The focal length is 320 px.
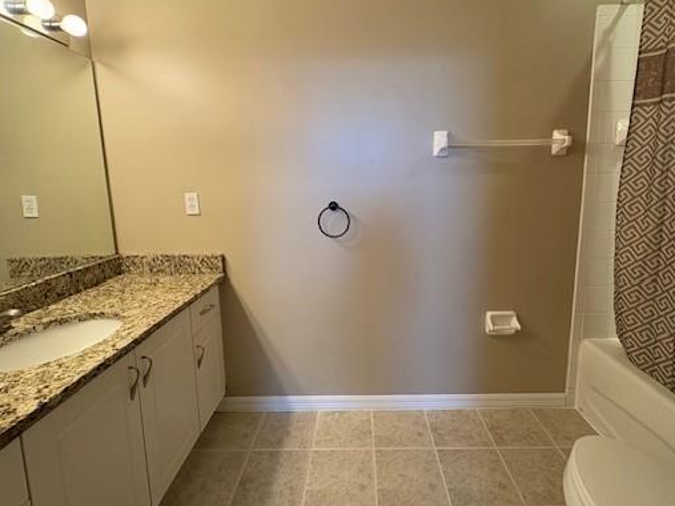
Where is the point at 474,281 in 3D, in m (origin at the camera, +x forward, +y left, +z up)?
(1.71, -0.75, -0.15)

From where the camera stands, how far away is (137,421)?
118 centimetres

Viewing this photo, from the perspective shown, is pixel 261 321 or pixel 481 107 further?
pixel 261 321

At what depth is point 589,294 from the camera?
168 cm

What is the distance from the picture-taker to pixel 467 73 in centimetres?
149

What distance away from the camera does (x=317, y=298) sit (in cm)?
181

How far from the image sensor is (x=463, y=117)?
60.5 inches

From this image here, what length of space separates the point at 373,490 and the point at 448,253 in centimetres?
112

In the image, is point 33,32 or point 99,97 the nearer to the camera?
point 33,32

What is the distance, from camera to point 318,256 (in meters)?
1.75

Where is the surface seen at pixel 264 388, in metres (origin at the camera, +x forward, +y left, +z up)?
(1.93, 0.40, -0.75)

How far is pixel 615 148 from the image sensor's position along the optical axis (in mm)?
1515

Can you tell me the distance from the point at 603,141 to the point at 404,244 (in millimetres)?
1155

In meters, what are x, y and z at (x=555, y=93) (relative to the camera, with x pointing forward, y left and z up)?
(1.48, -1.10, 0.80)

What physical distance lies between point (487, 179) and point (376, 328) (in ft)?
3.29

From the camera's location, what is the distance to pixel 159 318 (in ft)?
4.08

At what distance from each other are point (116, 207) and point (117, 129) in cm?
40

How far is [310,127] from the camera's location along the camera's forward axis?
1.60 m

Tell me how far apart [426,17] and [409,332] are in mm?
1621

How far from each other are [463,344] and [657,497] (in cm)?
94
